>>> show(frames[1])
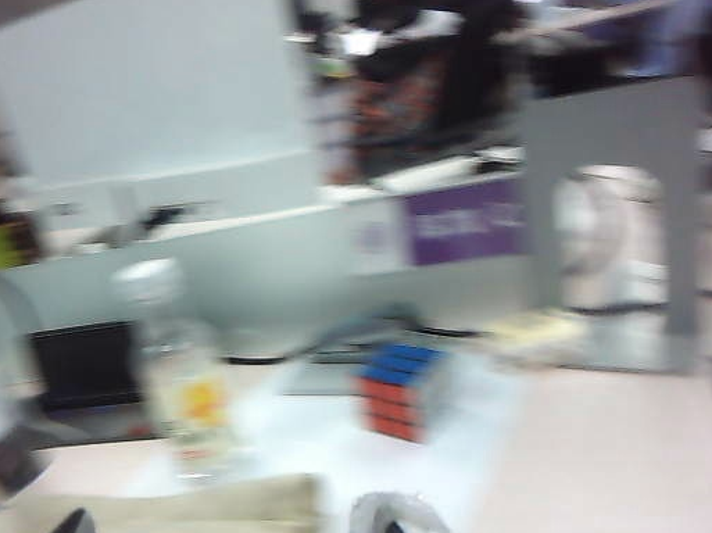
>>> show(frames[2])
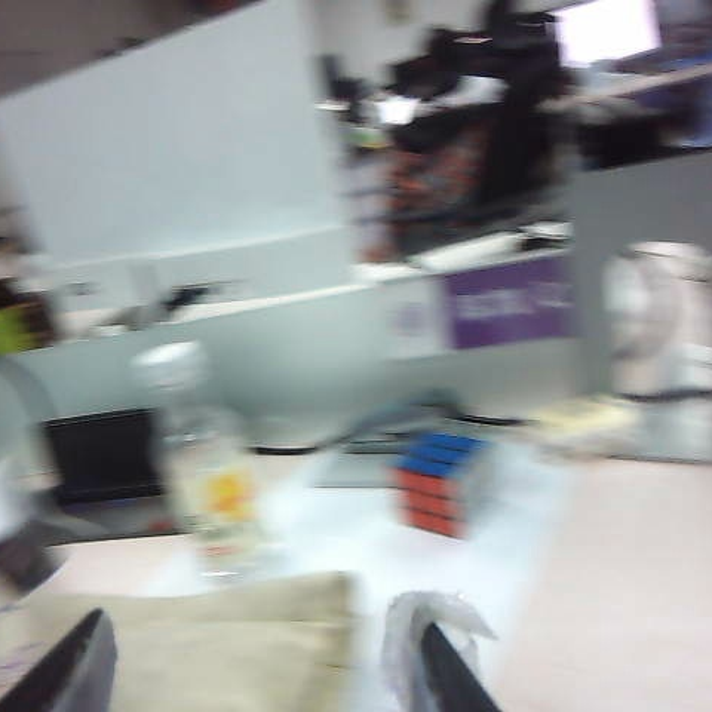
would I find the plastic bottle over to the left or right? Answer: left
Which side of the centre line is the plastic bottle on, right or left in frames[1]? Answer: left
